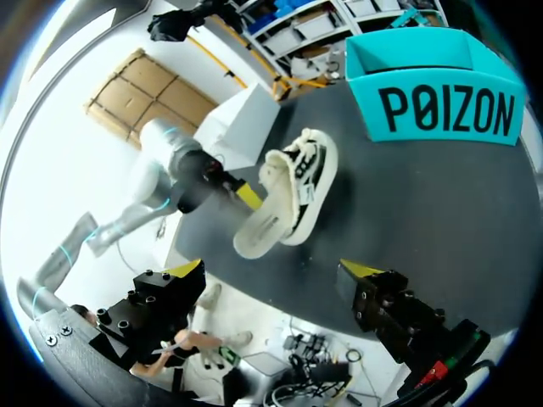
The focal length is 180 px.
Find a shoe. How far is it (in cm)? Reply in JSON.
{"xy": [293, 192], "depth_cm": 29.6}
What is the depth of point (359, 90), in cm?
23.0
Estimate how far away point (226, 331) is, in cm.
119.8
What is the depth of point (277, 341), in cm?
83.6
